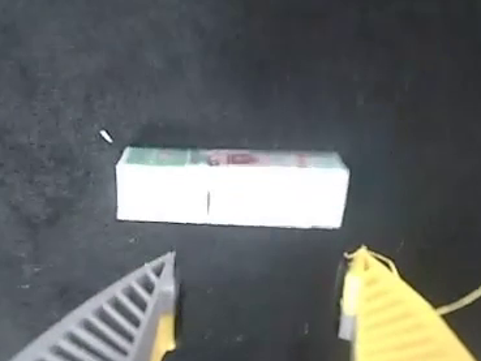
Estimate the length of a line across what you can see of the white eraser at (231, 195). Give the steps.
Physical span ≈ 3.0 cm
Edge pixels: (231, 225), (233, 149)
Span in the image = √((233 − 231)² + (225 − 149)²) = 76 px
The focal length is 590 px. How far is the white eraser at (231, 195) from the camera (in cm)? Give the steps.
Distance = focal length × physical span ÷ span in the image = 590 × 3.0 ÷ 76 = 23.3 cm
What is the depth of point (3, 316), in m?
0.265
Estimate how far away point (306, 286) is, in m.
0.261
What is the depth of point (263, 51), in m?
0.221
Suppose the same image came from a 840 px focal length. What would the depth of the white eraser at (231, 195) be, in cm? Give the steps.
Distance = focal length × physical span ÷ span in the image = 840 × 3.0 ÷ 76 = 33.2 cm
